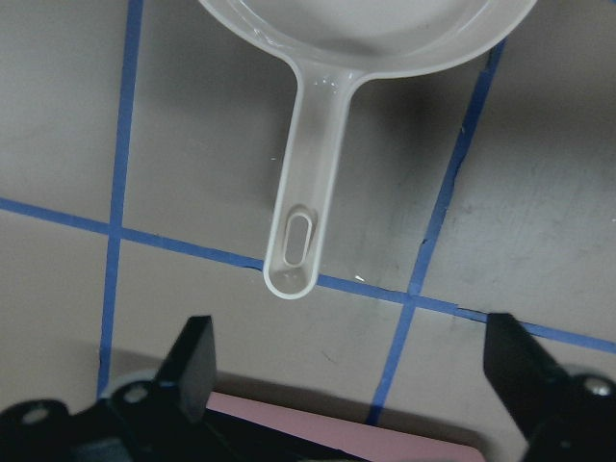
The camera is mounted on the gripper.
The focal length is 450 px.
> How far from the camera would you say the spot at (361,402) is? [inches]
15.5 in
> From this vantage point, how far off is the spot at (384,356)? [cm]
37.9 cm
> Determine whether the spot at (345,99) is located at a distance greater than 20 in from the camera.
nope
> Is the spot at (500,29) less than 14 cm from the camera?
nope
